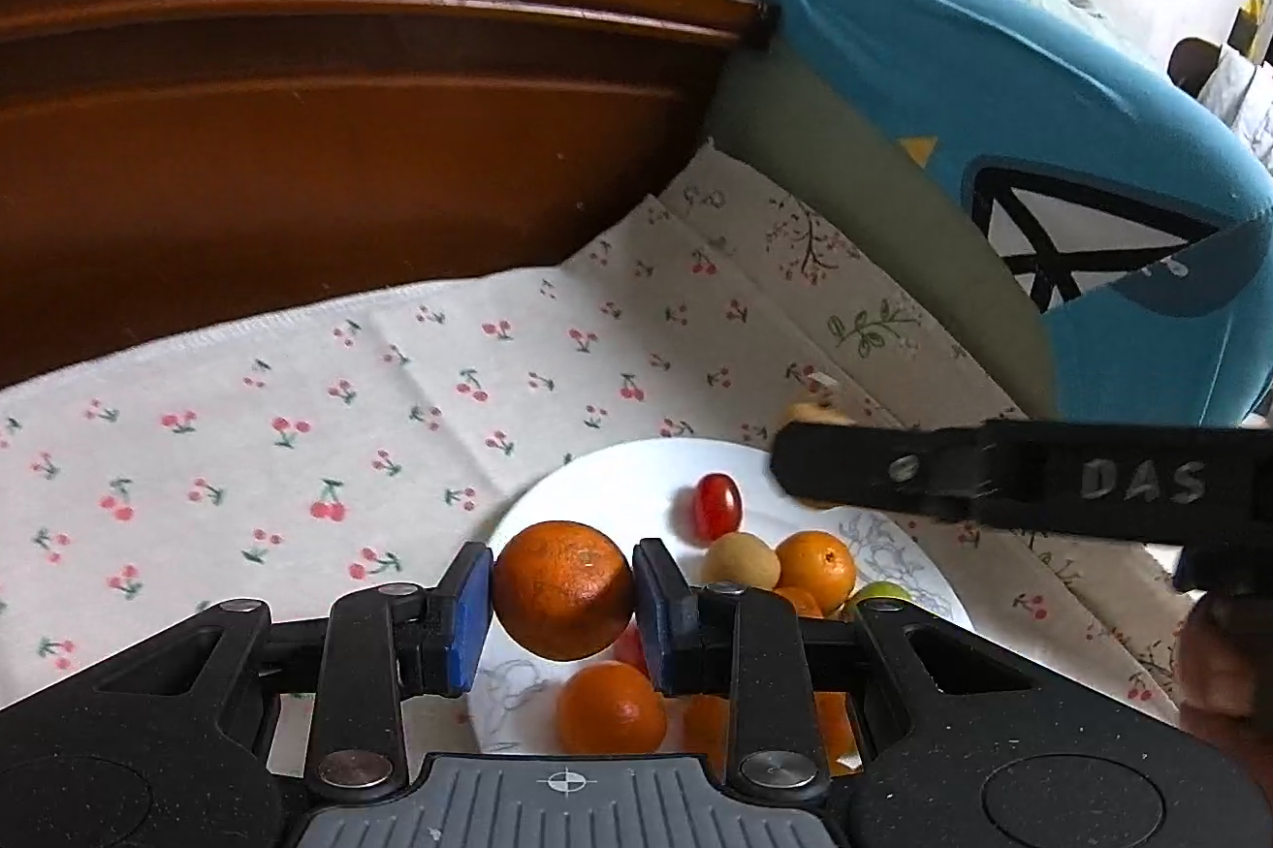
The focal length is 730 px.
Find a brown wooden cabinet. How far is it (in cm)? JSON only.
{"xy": [257, 150], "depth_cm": 27.9}
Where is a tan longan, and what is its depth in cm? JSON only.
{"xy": [743, 560], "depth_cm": 24.3}
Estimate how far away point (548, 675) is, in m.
0.211
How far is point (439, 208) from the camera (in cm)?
35.0
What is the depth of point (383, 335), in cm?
31.4
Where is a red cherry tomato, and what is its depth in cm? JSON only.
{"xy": [716, 505], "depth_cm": 27.0}
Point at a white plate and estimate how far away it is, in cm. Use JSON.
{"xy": [617, 479], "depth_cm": 27.8}
